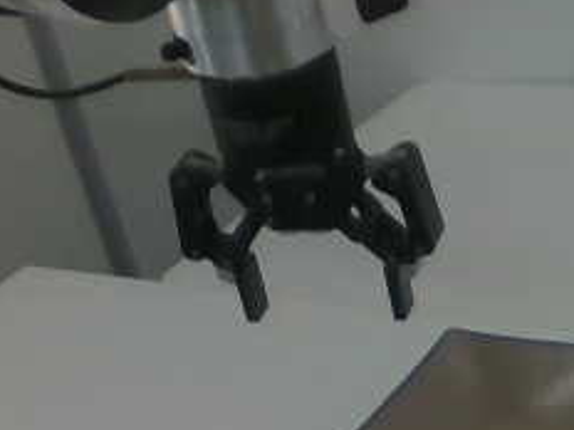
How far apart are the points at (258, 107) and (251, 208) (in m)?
0.077
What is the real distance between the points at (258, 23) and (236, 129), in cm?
6.6
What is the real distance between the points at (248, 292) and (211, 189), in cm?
6.7
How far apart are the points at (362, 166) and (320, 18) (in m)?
0.090
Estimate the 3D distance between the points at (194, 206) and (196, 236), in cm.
2.0
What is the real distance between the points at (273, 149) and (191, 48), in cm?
6.6
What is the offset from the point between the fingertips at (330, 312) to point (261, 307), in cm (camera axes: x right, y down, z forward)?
-4.3, -0.3, 0.8
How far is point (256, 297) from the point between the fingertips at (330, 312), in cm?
4.5
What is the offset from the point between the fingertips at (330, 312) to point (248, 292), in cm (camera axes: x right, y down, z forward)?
-4.7, -1.1, -1.0
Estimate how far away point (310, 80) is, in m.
0.783
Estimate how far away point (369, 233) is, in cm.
83.8
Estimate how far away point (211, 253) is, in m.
0.879
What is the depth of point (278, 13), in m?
0.749
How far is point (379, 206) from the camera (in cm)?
85.9
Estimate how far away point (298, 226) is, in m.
0.851
